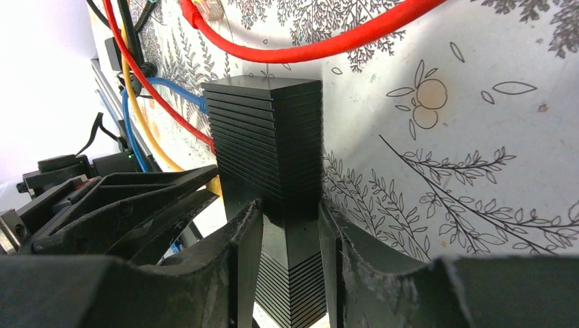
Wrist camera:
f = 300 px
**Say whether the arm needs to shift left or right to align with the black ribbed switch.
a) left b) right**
a)

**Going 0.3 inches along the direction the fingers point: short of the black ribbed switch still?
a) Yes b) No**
a)

